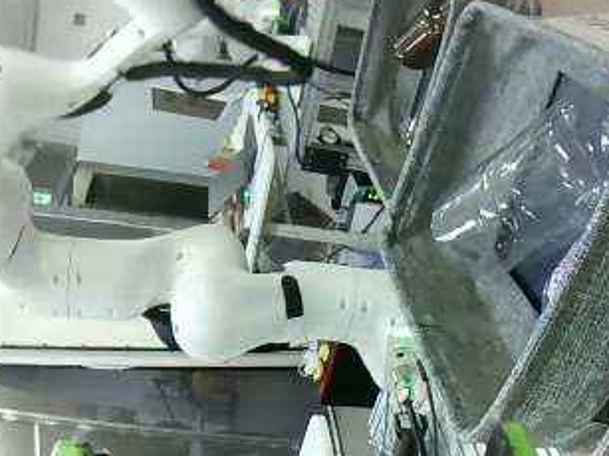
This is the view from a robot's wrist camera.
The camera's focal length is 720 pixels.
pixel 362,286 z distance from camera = 0.98 m
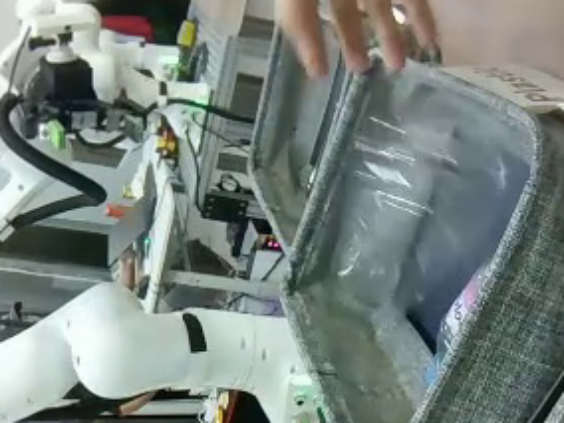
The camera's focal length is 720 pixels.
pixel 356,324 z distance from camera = 0.59 m
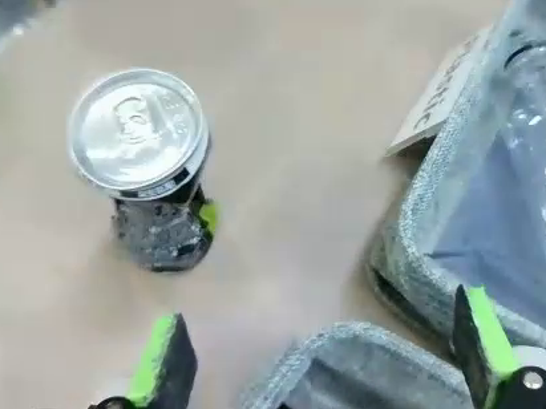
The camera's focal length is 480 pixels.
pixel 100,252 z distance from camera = 0.29 m
